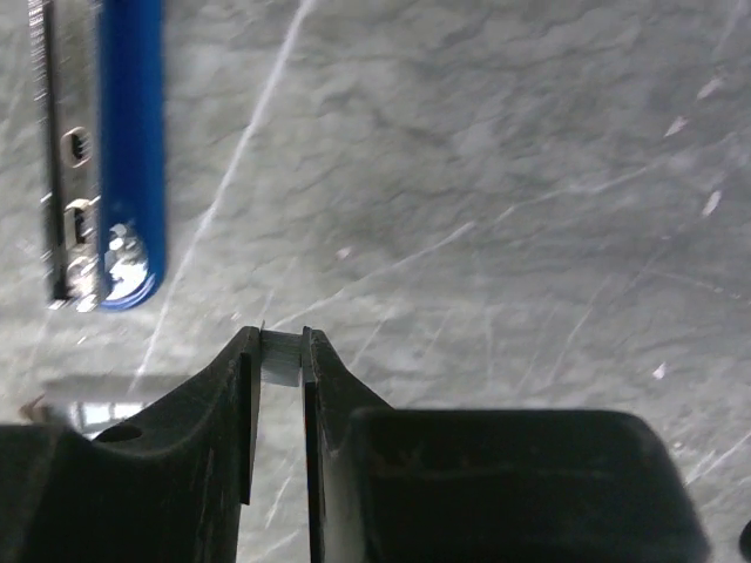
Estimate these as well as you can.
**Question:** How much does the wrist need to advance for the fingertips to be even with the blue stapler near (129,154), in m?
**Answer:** Around 0.055 m to go.

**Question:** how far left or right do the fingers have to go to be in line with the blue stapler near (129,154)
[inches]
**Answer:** Best guess: 2.0 in left.

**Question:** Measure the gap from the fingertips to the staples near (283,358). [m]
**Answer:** It's 0.005 m.

